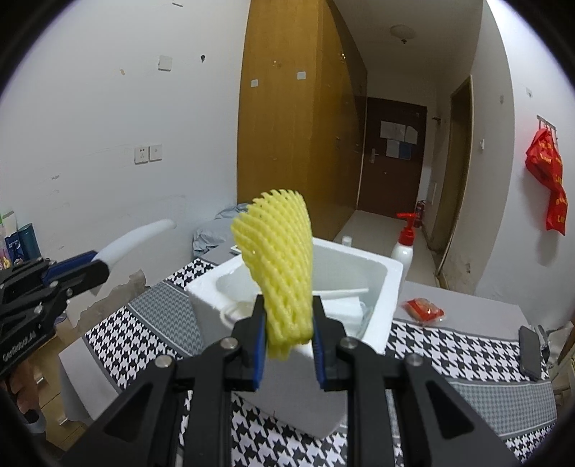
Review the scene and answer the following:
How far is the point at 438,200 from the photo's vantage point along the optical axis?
7.572 ft

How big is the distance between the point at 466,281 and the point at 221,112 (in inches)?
82.12

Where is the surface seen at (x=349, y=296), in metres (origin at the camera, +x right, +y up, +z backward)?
(0.077, -0.064, -0.262)

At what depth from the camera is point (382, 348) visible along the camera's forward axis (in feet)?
0.423

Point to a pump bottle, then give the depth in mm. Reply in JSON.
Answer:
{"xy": [404, 244], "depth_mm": 328}

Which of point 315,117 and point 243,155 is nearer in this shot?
point 315,117

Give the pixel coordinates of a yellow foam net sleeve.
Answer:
(278, 259)

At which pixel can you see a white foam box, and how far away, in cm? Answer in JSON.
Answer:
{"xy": [389, 269], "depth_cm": 22.8}

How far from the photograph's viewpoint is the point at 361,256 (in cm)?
25.6

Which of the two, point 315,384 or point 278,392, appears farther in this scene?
point 278,392

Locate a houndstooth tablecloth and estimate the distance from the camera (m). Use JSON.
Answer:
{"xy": [449, 352], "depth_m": 0.277}

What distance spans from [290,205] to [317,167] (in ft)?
4.809

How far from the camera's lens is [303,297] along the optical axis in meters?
0.100

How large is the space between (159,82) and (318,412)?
1.368 meters

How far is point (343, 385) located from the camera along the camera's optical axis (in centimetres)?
6.6

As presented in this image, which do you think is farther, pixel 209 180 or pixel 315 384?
pixel 209 180

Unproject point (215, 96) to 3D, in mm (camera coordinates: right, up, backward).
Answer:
(-475, 972, -1145)

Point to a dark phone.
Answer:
[530,353]

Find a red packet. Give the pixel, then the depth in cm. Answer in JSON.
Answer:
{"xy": [424, 308], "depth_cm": 36.0}

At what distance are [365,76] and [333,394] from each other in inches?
153.58

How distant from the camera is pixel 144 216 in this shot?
98.5 centimetres

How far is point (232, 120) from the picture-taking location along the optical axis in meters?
1.376

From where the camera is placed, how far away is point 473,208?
4.093 ft
